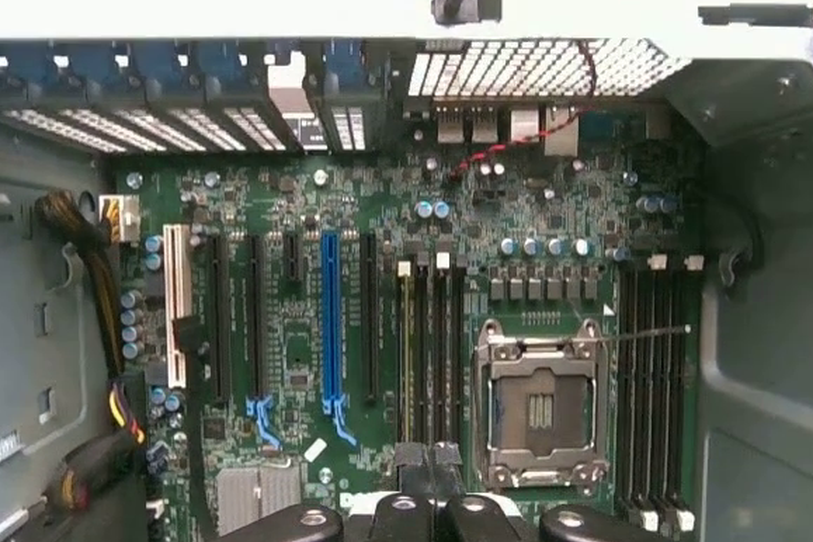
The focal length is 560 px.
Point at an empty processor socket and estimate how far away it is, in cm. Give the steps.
Location: (542, 413)
Edge pixels: (540, 337), (540, 486)
Span in the image = 486 − 337 = 149 px
Actual span ≈ 8.5 cm
Distance from the camera = focal length × actual span ÷ span in the image = 560 × 8.5 ÷ 149 = 31.9 cm
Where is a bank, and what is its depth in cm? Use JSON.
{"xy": [653, 378], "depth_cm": 31.3}
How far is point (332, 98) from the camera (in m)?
0.196
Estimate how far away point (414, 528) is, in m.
0.097
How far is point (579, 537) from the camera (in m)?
0.095
